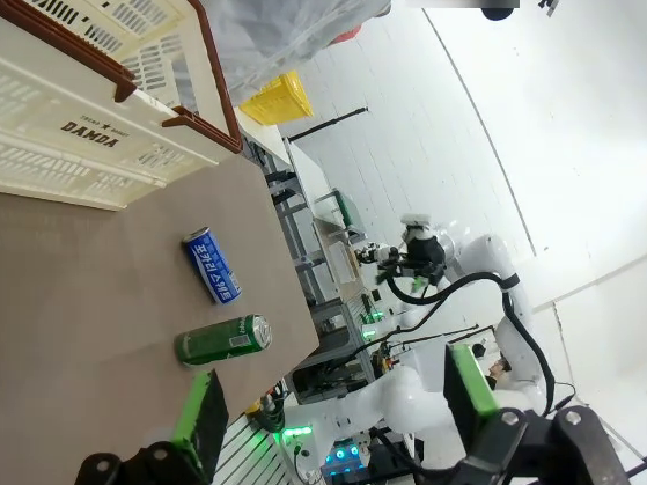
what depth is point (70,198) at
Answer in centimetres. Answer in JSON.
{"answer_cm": 43.3}
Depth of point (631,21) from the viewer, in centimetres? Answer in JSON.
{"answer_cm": 341.2}
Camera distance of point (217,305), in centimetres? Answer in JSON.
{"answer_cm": 73.9}
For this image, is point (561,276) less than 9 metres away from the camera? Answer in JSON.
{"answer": true}
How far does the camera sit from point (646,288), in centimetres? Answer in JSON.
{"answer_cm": 362.6}
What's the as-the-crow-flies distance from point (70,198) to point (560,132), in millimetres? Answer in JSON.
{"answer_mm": 4608}
